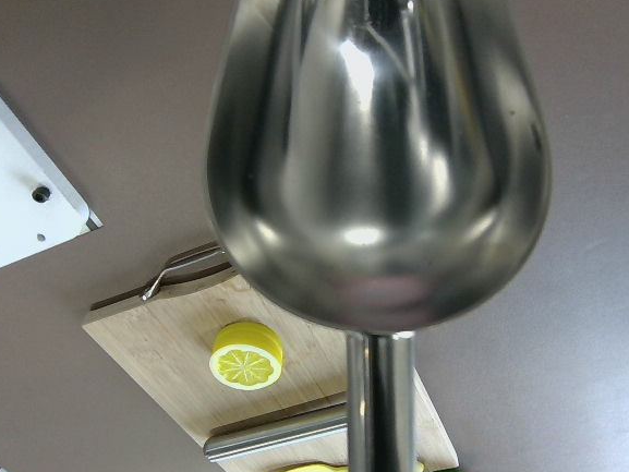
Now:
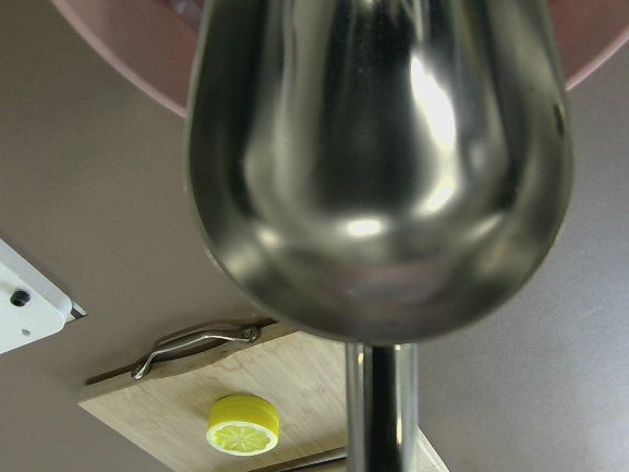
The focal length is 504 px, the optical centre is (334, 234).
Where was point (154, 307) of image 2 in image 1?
[169, 220]
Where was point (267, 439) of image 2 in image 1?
[270, 370]
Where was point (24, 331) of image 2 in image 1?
[39, 236]
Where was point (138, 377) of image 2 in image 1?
[147, 298]
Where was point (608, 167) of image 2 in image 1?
[613, 81]
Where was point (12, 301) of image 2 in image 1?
[34, 196]
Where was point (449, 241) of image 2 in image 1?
moved
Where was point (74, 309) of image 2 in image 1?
[90, 218]
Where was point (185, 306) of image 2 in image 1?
[201, 220]
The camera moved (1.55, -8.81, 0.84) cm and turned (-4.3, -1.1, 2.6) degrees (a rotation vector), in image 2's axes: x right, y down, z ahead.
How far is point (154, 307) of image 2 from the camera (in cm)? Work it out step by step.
Match in image 1: (169, 220)
Lens distortion: small
With the camera's turn undone = (169, 220) rotated by (4.3, 1.1, -2.6) degrees = (178, 189)
Disparity in y = 189 - 307 = -118 px
Pixels from centre = 189 - 234 = -45 px
Depth = (focal length * move down - pixels from centre * move ahead) / disparity = (504 * (-8.81) - (-45) * 0.84) / (-118) = (-4440.24 - (-37.8)) / (-118) = -4402.44 / (-118) = 37.3 cm
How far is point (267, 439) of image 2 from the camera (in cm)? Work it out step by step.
Match in image 1: (270, 370)
Lens distortion: small
With the camera's turn undone = (270, 370) rotated by (4.3, 1.1, -2.6) degrees = (286, 332)
Disparity in y = 332 - 439 = -107 px
Pixels from centre = 332 - 234 = 98 px
Depth = (focal length * move down - pixels from centre * move ahead) / disparity = (504 * (-8.81) - 98 * 0.84) / (-107) = (-4440.24 - 82.32) / (-107) = -4522.56 / (-107) = 42.3 cm
